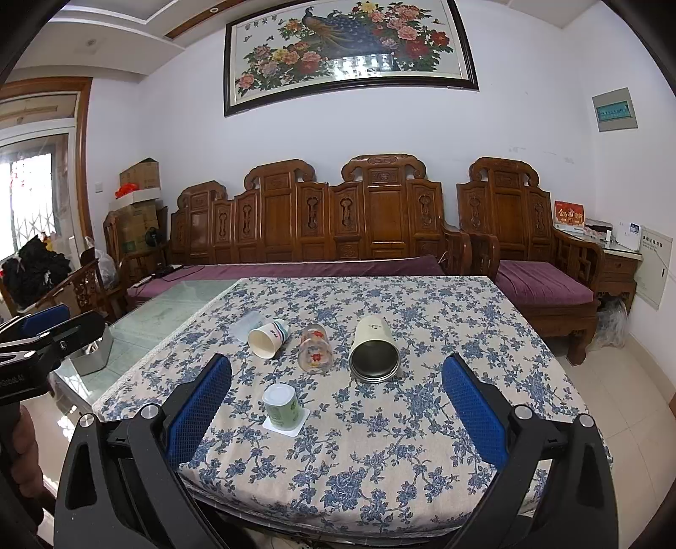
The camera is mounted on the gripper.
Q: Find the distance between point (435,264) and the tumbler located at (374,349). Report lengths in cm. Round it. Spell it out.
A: One hundred four centimetres
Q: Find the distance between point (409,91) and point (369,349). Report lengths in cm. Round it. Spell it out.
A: One hundred sixty-four centimetres
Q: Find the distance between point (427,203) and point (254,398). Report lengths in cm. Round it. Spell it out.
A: One hundred forty-four centimetres
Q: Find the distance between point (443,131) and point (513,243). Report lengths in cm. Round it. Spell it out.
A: Eighty-four centimetres
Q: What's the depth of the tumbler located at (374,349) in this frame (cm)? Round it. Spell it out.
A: Forty-seven centimetres
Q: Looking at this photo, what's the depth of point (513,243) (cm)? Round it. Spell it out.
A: One hundred thirty-six centimetres
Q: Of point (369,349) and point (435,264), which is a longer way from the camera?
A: Point (435,264)
